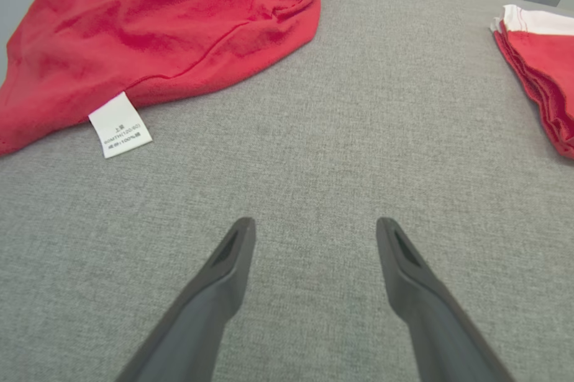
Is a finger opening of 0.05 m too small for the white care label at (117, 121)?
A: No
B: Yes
A
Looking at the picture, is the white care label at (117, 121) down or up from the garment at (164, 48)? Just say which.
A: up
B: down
B
